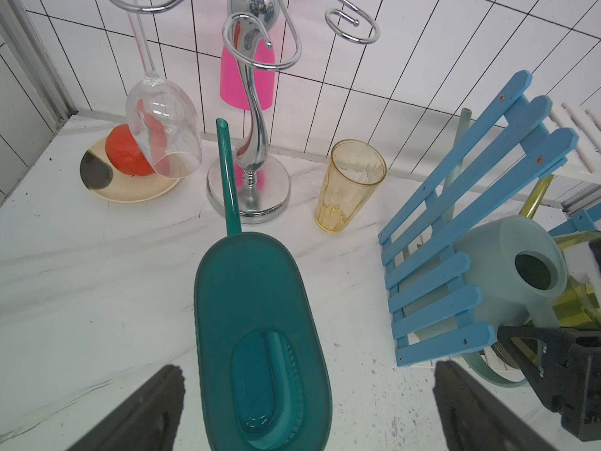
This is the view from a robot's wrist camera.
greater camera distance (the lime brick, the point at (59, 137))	not in view
camera range to the pale mint can (mm)	273
dark teal can pixel	(257, 314)
